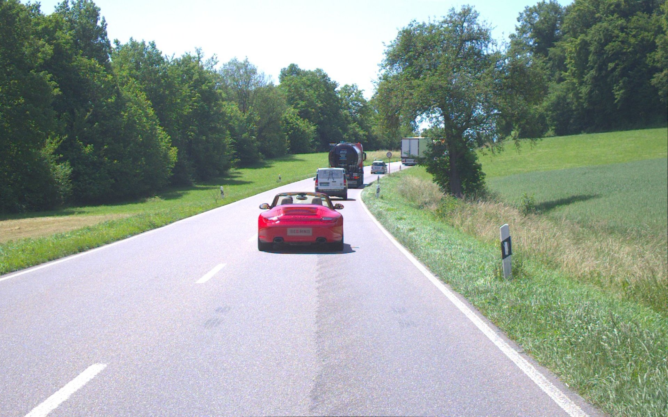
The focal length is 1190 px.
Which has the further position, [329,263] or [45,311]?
[329,263]

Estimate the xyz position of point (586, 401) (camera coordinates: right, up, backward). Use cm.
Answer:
(181, -139, -845)

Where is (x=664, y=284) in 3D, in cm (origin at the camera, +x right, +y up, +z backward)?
(515, -124, -1848)

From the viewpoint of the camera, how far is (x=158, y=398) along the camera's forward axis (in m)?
8.56

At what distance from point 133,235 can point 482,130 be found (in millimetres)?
33094

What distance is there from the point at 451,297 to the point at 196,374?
7.02m

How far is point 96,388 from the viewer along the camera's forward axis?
8.88 metres

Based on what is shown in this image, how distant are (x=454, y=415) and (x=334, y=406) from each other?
86cm

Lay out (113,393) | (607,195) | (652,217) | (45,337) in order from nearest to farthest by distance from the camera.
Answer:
(113,393), (45,337), (652,217), (607,195)

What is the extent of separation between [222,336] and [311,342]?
975 mm

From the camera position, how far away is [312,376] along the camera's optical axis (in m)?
9.43

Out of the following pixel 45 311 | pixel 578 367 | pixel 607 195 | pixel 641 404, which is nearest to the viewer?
pixel 641 404

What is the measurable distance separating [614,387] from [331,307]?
21.1 feet

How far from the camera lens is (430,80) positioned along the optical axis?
61805 millimetres

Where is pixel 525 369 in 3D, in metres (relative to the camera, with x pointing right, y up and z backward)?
(1.62, -1.37, -9.97)

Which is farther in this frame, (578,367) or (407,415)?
(578,367)

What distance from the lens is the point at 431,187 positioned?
75428 mm

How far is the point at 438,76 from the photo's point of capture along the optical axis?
202 feet

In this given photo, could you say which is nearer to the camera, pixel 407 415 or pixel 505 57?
pixel 407 415

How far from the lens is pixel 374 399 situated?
8500mm

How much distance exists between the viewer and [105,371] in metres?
9.65

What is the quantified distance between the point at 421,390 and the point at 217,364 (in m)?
2.03

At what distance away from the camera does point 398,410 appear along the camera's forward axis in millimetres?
8101
